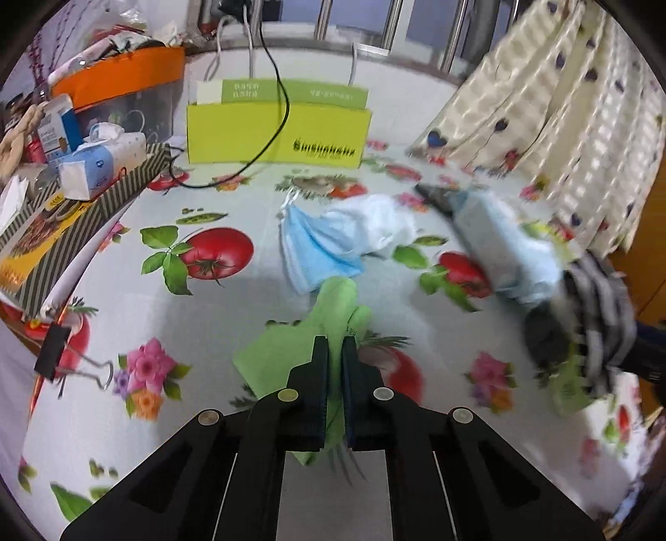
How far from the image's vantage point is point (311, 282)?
0.18 m

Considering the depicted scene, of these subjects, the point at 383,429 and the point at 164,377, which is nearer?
the point at 383,429

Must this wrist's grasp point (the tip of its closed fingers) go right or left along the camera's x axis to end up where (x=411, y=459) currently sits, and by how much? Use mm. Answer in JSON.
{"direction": "right", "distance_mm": 20}

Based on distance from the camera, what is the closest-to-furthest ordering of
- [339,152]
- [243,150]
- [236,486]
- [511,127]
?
[236,486], [243,150], [339,152], [511,127]

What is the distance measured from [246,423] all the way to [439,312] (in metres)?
0.18

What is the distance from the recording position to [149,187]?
0.857 ft

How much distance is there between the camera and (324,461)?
0.11 meters

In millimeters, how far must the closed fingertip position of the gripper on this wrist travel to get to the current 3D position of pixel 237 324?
71

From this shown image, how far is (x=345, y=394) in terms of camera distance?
82 mm

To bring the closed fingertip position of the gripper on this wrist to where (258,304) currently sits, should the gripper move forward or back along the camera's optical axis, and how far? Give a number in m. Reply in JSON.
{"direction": "forward", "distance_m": 0.047}

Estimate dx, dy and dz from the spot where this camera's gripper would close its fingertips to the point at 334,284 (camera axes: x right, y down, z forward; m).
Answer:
(0.002, -0.032, 0.019)

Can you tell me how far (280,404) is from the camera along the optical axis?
0.242ft

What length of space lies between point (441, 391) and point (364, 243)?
125mm

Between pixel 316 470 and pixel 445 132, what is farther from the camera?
pixel 445 132

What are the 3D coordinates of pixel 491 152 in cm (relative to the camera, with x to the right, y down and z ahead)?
(40.0, -31.6, 48.7)

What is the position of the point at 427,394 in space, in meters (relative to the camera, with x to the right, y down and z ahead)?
(0.064, 0.076, 0.149)

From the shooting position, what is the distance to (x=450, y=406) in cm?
14.3

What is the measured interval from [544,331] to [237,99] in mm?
444

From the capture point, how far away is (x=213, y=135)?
0.30m

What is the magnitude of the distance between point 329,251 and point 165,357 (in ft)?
0.46

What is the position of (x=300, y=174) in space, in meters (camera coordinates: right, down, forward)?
(-0.043, -0.145, 0.332)

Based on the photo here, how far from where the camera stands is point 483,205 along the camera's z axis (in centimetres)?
24.1

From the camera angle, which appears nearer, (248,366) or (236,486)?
(236,486)

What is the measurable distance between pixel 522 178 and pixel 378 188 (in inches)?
17.72

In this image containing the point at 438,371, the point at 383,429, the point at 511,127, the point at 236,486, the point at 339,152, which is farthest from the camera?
the point at 511,127

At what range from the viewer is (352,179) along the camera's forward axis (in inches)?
13.64

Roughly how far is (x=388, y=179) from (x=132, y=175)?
375 mm
